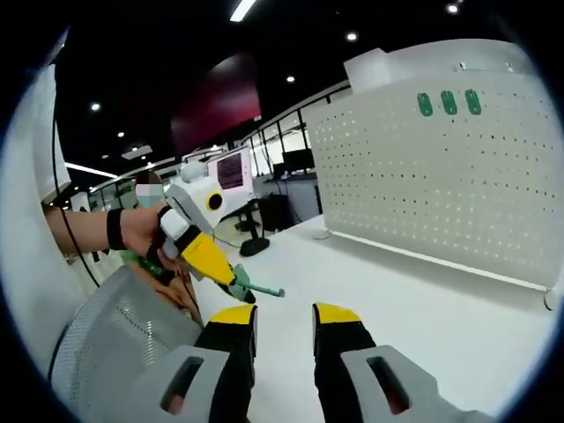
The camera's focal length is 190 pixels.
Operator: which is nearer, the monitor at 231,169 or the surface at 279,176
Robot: Pretty sure it's the monitor at 231,169.
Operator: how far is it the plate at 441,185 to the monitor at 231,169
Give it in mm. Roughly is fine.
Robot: Around 827 mm.
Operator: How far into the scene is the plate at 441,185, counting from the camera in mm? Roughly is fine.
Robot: About 251 mm from the camera.
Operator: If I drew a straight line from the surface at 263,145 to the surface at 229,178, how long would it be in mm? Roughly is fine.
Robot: Roughly 5419 mm in a straight line.
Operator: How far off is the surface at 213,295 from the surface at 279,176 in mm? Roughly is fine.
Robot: approx 2748 mm
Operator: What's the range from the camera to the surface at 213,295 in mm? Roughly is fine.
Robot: The depth is 370 mm.
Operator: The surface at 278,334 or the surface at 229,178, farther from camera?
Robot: I'd go with the surface at 229,178.
